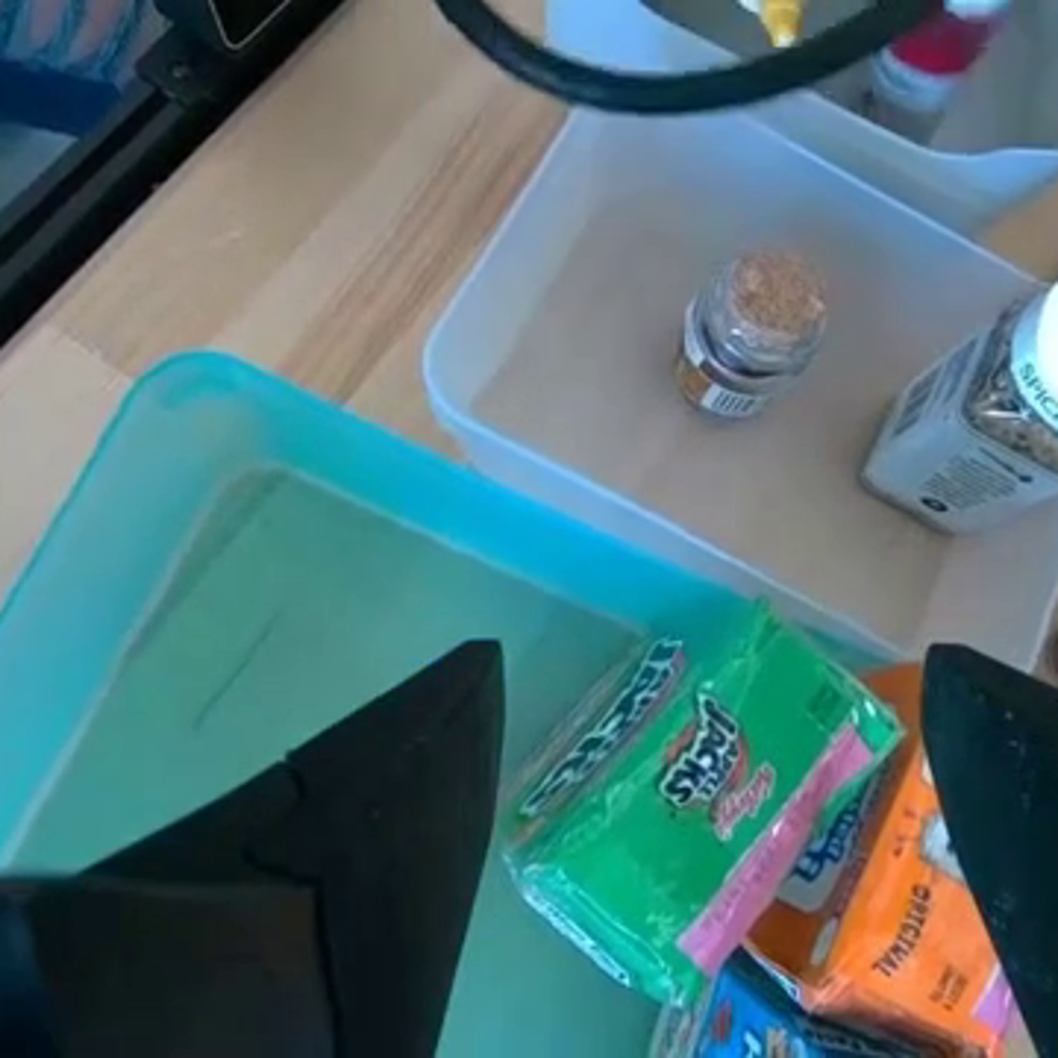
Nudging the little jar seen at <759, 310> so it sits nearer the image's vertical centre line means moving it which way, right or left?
left
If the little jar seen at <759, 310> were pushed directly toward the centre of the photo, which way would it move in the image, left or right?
left
